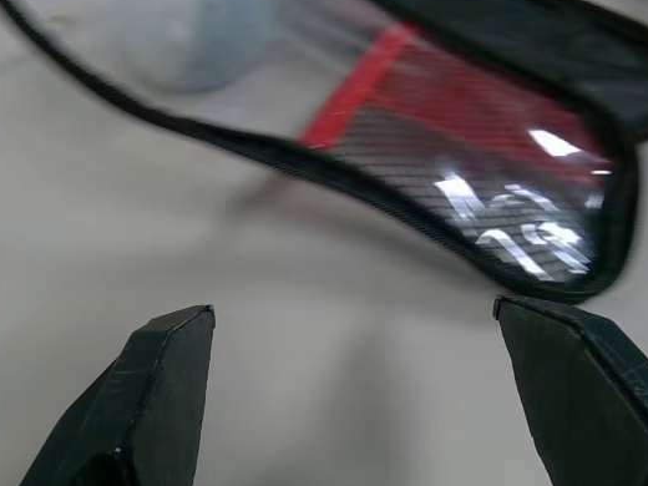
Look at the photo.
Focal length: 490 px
is the spot at pixel (206, 332) closer than 50 millimetres to the camera
Answer yes or no. No
Along the viewing direction, how far away is the spot at pixel (188, 251)? In mm, please. Leave out the unit. 163
what depth is the spot at pixel (350, 452) at
In mm, please. Leave out the unit. 124
Between the spot at pixel (514, 201) and the spot at pixel (624, 125), which is nearer the lens? spot at pixel (514, 201)
The spot at pixel (150, 337) and the spot at pixel (548, 147): which one is nearer to the camera? spot at pixel (150, 337)
From the spot at pixel (624, 125), how far is the spot at pixel (548, 147)? In mm, please. Leave out the unit. 51
Can you estimate how far the spot at pixel (150, 337) is from the spot at pixel (188, 251)? In mm, please. Leave out the unit. 90
